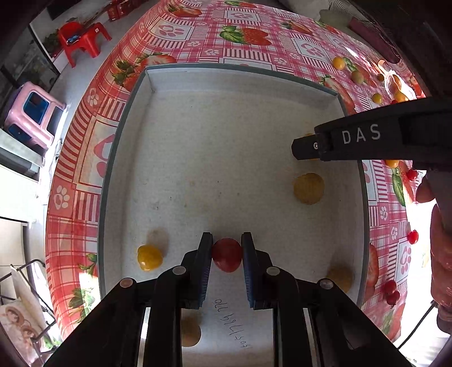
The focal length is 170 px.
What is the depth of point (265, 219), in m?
0.134
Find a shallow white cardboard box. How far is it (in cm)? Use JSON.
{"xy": [214, 82], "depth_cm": 14.9}
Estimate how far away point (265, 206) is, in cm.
13.7
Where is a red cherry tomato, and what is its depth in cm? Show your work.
Position in the image: (227, 255)
Opposite edges: (215, 242), (239, 266)
Size in pixels = √((239 − 215)² + (266 − 242)²) = 34 px
Actual size ≈ 2.3 cm
Depth = focal length × actual size / size in pixels = 170 × 2.3 / 34 = 11.5 cm
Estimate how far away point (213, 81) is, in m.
0.148
